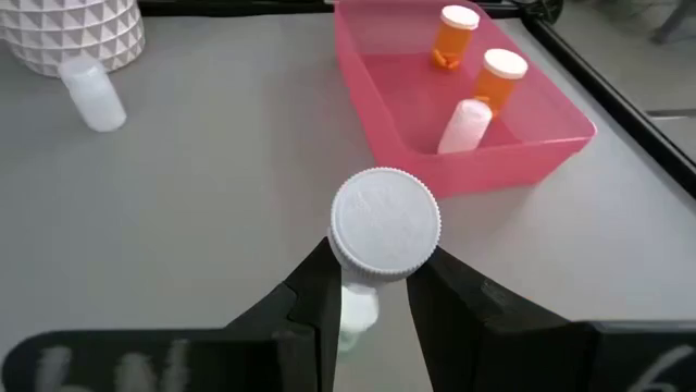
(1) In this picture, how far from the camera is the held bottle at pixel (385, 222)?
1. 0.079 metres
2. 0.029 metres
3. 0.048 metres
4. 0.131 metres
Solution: 1.
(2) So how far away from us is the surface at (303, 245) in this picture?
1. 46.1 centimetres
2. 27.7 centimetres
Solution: 2.
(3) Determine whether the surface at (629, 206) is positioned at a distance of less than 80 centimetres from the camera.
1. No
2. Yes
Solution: 2.
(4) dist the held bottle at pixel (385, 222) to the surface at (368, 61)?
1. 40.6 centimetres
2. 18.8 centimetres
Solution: 1.
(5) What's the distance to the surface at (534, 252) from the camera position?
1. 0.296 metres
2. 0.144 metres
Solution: 1.
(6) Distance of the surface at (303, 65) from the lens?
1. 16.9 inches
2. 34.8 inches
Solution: 1.
